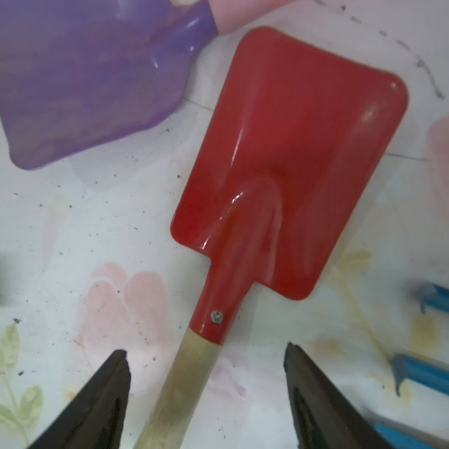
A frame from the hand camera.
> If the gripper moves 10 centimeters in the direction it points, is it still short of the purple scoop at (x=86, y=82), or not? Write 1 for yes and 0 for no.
0
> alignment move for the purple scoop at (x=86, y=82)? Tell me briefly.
I'd say 5.6 centimeters to the left and 8.9 centimeters up.
